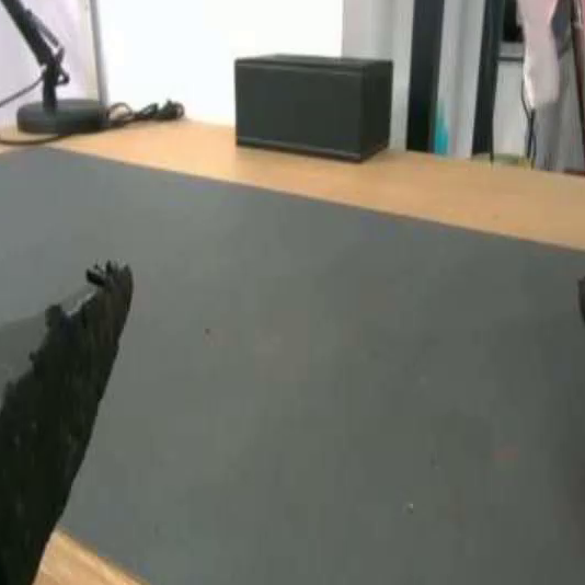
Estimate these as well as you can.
Input: Give me the longest visible dimension of the black rectangular box located at [298, 102].
a. 226 mm
b. 338 mm
Output: a. 226 mm
Input: I'd like the distance from the camera to the black rectangular box located at [298, 102].
a. 744 mm
b. 354 mm
Output: a. 744 mm
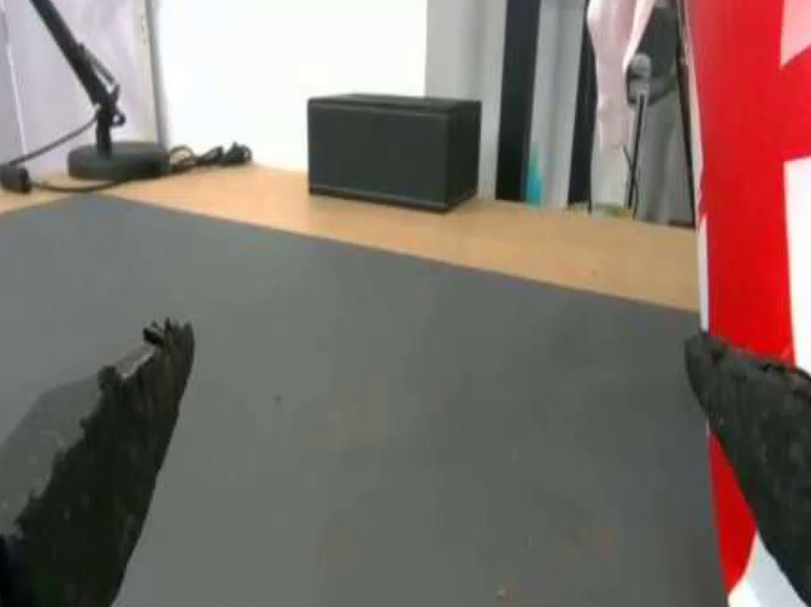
Input: I'd like the distance from the camera to the black rectangular box located at [381, 147].
a. 348 mm
b. 744 mm
Output: b. 744 mm
